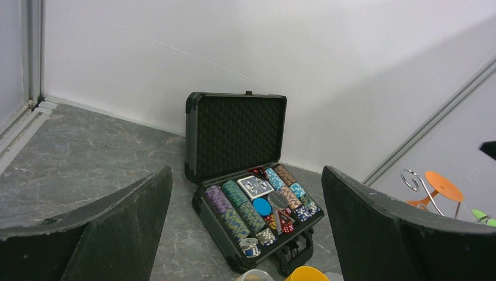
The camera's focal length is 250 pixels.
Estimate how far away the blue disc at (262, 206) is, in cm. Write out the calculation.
Real size ≈ 5.1 cm
Edge pixels: (255, 199), (270, 214)
Size in pixels = √((270 − 255)² + (214 − 199)²) = 21 px
Distance from the camera = focal length × real size ÷ size in pixels = 250 × 5.1 ÷ 21 = 60.7 cm
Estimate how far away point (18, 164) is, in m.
0.482
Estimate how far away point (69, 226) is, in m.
0.067
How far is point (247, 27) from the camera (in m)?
0.644
